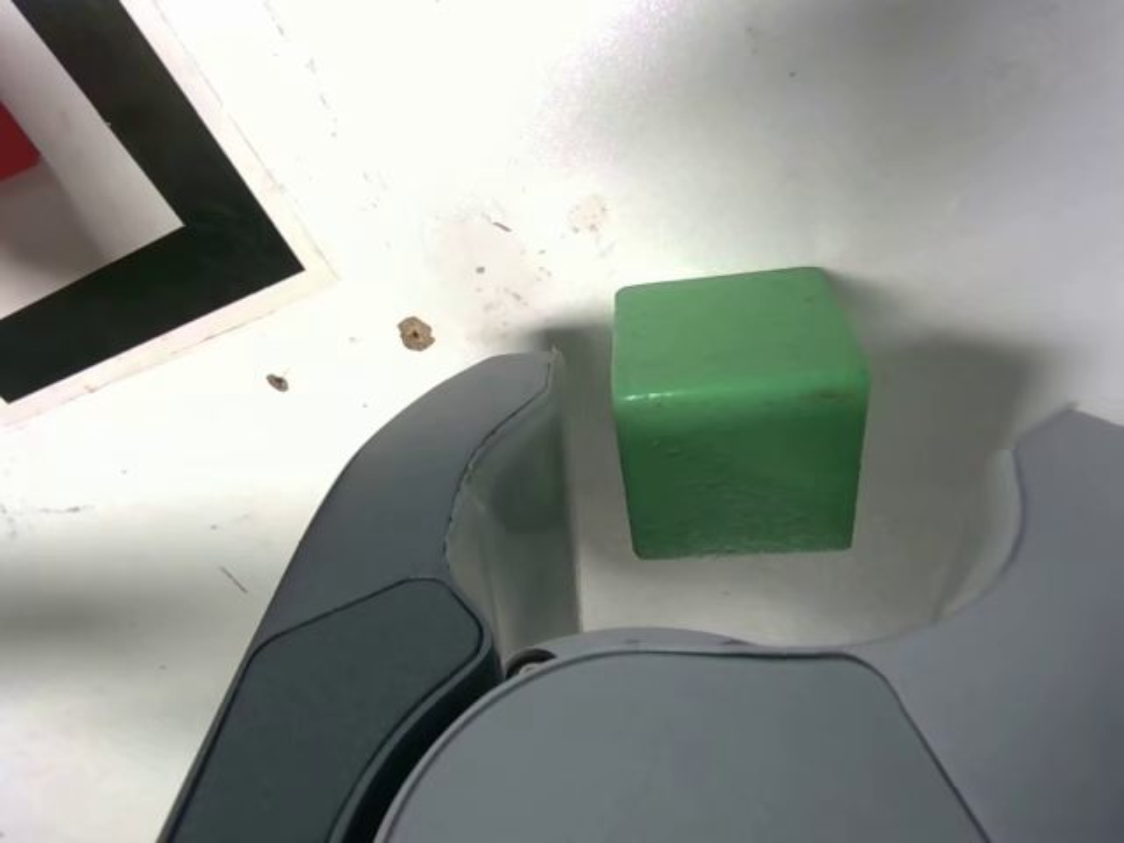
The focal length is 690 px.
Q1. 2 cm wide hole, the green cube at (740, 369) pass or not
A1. no

